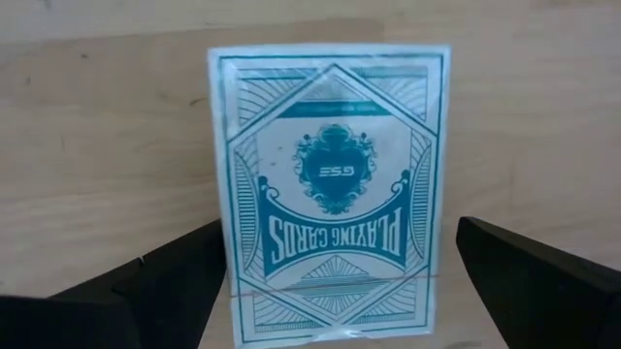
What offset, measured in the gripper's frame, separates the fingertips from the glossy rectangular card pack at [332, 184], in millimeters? 5 millimeters to the left, 25 millimeters up and 20 millimeters back from the fingertips.
